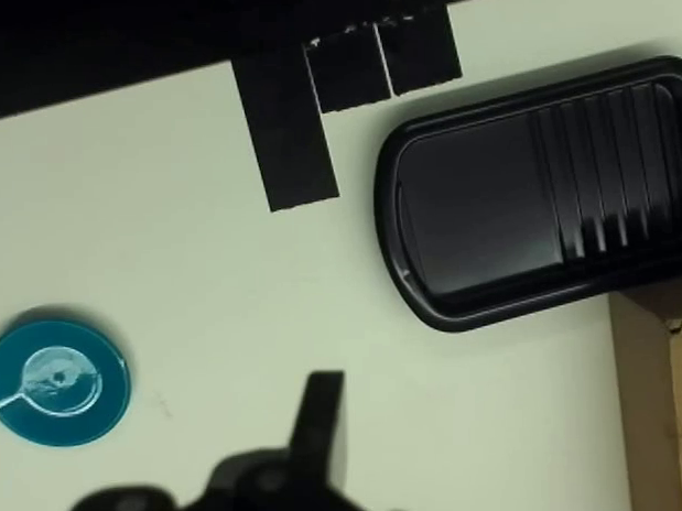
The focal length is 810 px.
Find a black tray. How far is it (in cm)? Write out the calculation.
Position in the image: (553, 192)
Opposite edges: (529, 89), (582, 299)
Span in pixels = √((582 − 529)² + (299 − 89)²) = 217 px
Actual span ≈ 15.4 cm
Depth = focal length × actual span / span in pixels = 810 × 15.4 / 217 = 57.5 cm
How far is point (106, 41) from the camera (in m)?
1.150
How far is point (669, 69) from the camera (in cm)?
55.7
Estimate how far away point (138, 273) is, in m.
0.568
